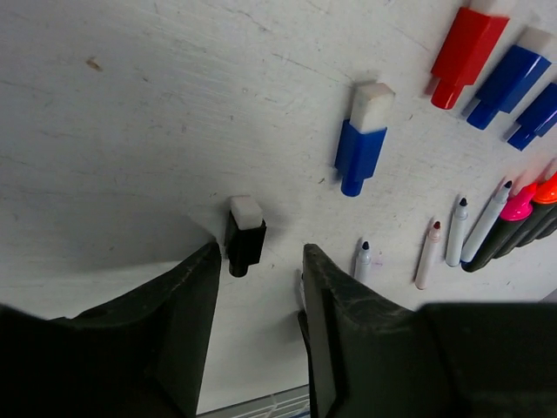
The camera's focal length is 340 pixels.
- the pink cap at (519, 208) lateral side relative to the gripper: right
- remaining fingertip advance to the blue pen cap at (538, 117): 6.6 cm
- axial distance tip to the thin white pen at (430, 250): 4.7 cm
- the pink cap at (519, 208) distance from viewpoint: 23.3 cm
- L/R of the thin white pen at (430, 250) w.r.t. gripper: right
